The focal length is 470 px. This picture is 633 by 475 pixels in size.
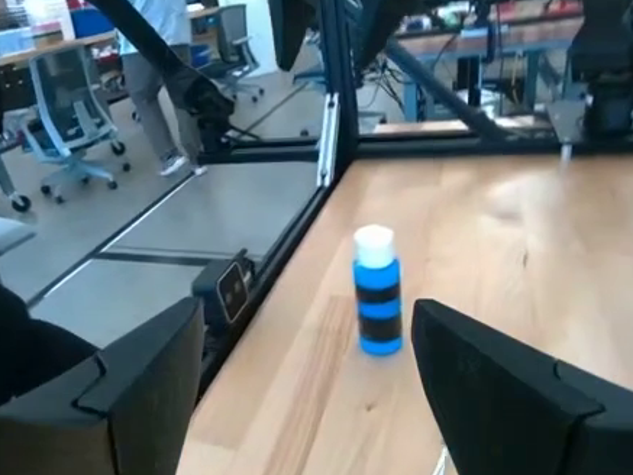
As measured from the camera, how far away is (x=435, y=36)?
1.866m

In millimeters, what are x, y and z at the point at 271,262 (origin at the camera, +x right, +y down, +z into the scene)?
(-50, 28, 514)

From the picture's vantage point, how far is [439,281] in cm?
45.3

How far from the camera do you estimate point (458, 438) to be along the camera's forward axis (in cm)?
8.9

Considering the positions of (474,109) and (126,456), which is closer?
(126,456)

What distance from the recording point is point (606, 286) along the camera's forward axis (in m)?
0.421

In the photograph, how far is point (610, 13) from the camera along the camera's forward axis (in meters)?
0.578

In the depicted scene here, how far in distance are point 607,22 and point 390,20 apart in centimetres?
44.9

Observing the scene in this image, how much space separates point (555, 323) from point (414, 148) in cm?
41.6

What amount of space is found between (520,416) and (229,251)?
2.191 metres

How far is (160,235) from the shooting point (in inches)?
100.31

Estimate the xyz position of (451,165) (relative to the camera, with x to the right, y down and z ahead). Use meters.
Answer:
(0.191, -0.103, 0.698)

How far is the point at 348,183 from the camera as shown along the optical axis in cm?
69.7

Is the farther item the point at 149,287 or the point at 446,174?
the point at 149,287

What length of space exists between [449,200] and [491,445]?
1.780 feet

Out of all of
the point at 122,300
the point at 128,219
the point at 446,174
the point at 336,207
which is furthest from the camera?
the point at 128,219

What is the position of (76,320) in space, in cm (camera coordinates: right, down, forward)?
(-102.3, 35.5, 190.5)

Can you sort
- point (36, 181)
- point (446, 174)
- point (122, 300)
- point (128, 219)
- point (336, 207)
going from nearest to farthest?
1. point (336, 207)
2. point (446, 174)
3. point (122, 300)
4. point (128, 219)
5. point (36, 181)

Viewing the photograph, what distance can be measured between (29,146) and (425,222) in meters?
3.647

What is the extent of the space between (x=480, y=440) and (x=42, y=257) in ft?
9.530

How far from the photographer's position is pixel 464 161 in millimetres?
708

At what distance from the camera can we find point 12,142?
11.049ft

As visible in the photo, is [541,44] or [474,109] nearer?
[474,109]
